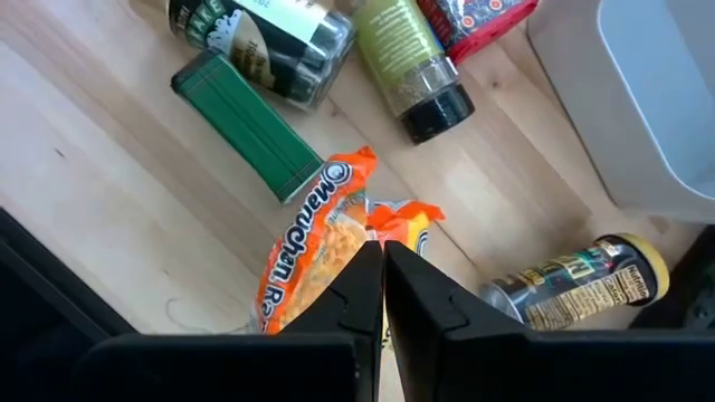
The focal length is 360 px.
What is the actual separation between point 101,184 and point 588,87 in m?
0.318

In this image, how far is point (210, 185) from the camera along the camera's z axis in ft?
0.751

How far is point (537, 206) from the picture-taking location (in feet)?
0.868

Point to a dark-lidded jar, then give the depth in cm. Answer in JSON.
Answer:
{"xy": [256, 34], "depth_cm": 18.2}

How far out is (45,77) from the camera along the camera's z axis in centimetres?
21.4

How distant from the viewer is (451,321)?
61mm

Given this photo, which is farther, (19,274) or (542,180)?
(542,180)

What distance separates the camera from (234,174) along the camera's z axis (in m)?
0.231

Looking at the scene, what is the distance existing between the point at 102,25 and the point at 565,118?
319 millimetres

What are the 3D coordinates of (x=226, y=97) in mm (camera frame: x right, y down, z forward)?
(-63, -48, 175)

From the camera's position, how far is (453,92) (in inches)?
8.39

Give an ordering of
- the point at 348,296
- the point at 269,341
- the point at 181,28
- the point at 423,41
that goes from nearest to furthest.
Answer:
the point at 269,341, the point at 348,296, the point at 181,28, the point at 423,41

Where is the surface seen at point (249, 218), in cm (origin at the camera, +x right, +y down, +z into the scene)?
(-6.8, 1.3, 23.2)

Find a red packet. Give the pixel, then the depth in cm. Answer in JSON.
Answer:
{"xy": [483, 19], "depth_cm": 21.2}

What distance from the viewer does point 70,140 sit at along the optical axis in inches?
8.52

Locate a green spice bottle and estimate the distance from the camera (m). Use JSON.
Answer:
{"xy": [415, 61], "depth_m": 0.210}

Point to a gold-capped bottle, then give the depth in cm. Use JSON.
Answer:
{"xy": [570, 281], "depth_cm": 22.3}

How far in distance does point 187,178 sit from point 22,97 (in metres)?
0.103

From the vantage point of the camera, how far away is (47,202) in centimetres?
21.4

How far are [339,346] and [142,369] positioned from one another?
0.72 inches

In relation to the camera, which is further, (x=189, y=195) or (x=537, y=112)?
(x=537, y=112)

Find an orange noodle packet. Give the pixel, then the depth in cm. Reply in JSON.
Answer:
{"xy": [307, 251], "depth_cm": 13.5}

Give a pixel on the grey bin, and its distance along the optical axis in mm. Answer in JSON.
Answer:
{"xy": [659, 89], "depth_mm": 280}
